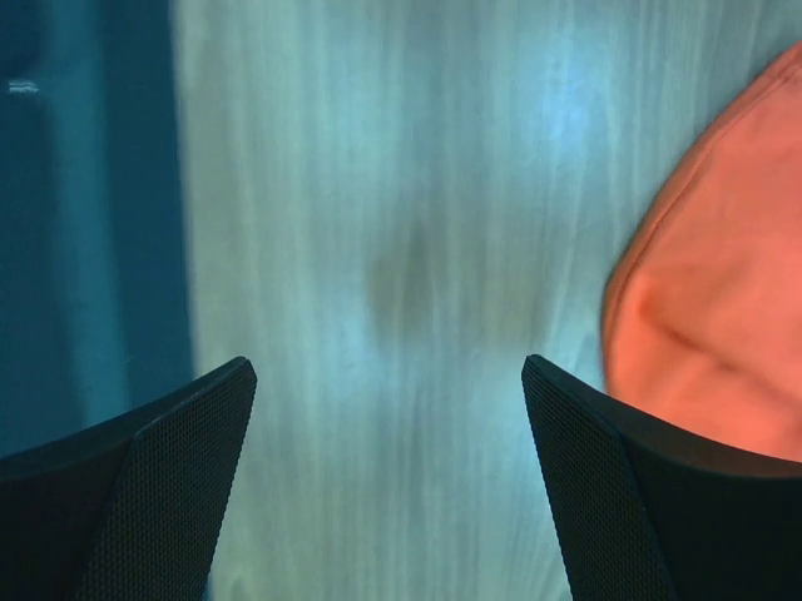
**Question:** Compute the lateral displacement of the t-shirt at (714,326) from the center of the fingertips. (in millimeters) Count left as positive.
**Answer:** -133

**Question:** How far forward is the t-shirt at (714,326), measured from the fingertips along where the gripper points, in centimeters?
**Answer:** 4.1

